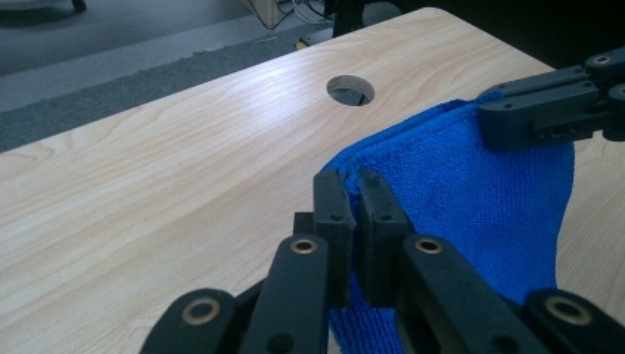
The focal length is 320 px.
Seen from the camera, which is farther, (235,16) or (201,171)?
(235,16)

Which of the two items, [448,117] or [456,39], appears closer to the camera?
[448,117]

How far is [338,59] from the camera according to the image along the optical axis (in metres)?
0.35

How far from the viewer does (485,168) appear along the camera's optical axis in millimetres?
131

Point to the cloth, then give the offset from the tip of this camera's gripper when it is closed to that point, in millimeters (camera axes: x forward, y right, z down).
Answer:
(470, 192), offset (16, 54, -1)

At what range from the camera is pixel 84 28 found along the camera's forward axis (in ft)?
4.35

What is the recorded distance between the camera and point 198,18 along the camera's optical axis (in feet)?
4.84

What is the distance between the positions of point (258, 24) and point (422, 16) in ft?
4.06

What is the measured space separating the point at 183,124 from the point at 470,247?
23.5cm

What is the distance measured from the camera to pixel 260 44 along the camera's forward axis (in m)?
1.40

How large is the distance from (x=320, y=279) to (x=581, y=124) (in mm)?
123

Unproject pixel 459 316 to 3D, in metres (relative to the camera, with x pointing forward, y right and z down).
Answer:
(0.050, 0.023, 0.022)

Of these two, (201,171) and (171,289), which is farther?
(201,171)

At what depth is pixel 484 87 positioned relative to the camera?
0.35 m

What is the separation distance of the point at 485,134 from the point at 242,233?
0.16 meters

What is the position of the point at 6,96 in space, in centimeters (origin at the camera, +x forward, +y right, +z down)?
(105.7, -101.8, -26.7)

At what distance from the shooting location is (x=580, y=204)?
0.26 meters

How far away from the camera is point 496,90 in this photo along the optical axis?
0.14 metres
